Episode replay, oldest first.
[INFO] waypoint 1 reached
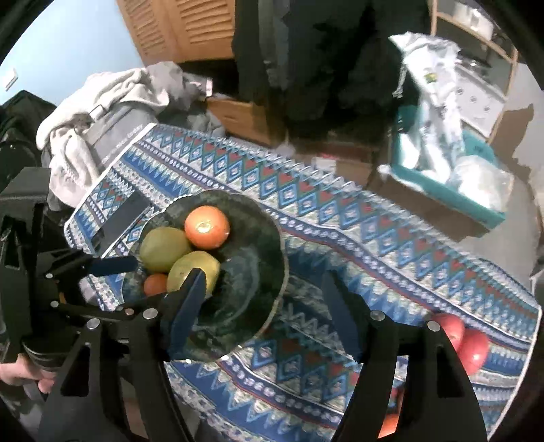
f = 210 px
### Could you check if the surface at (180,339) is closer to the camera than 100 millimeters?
Yes

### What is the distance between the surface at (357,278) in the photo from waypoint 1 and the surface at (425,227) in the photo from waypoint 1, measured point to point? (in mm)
140 millimeters

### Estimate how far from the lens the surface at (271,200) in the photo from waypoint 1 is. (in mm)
332 millimeters

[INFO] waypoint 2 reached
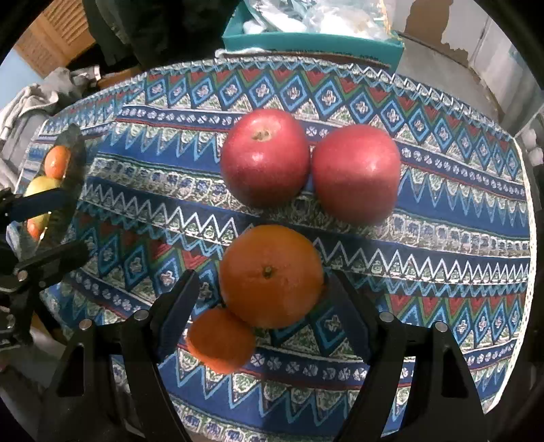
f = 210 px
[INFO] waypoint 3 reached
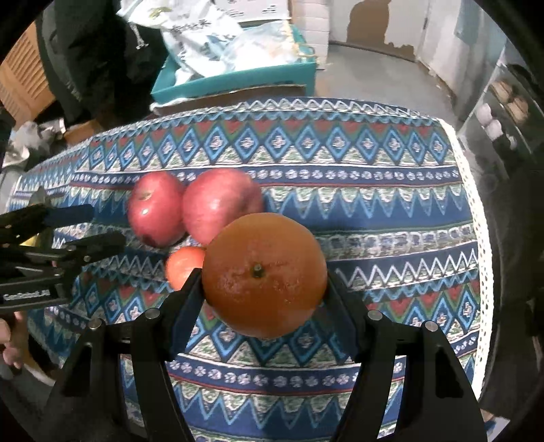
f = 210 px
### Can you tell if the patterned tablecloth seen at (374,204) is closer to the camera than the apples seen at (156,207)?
No

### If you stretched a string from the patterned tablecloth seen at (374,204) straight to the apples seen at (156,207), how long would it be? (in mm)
211 millimeters

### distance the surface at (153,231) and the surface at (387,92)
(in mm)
1155 millimeters

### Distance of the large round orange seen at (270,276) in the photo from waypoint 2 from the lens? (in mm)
107 millimeters

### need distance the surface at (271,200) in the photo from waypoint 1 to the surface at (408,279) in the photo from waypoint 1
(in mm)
242 millimeters

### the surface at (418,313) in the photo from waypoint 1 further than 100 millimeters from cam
Yes

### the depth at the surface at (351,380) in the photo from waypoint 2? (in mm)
118 millimeters

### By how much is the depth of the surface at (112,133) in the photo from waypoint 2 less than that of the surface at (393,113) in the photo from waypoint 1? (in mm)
212 millimeters

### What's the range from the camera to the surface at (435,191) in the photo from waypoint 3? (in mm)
181 millimeters

